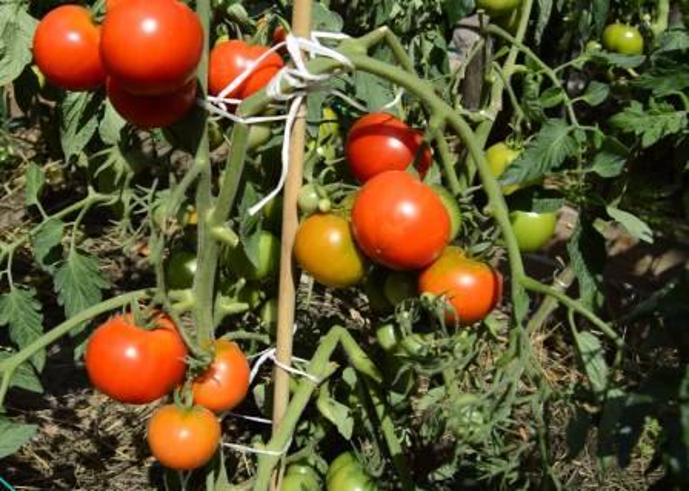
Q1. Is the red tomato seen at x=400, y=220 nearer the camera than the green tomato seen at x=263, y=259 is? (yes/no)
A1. Yes.

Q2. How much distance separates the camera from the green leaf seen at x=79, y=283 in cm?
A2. 98.8

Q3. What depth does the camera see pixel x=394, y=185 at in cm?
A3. 81.2

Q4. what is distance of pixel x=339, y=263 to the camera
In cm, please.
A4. 85.6

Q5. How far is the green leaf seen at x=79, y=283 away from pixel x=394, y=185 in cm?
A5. 30.3

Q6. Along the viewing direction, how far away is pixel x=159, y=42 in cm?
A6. 74.7

